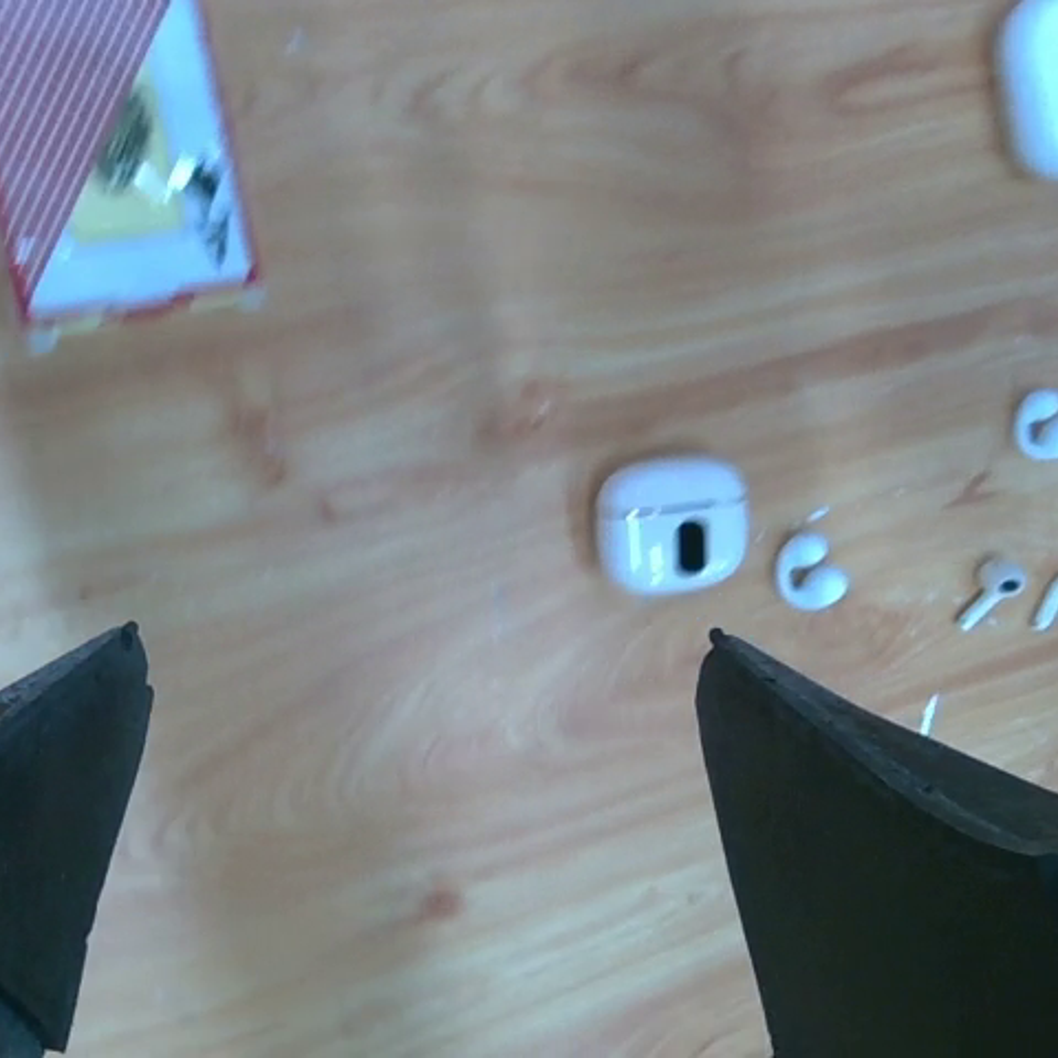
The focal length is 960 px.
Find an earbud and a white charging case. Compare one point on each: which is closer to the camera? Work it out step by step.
Earbud: pixel (814, 585), depth ≈ 34.9 cm
White charging case: pixel (671, 501), depth ≈ 31.1 cm
Depths: 31.1 < 34.9
Closer to the camera: white charging case
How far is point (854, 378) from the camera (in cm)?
35.5
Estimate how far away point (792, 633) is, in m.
0.359
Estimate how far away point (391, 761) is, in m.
0.317
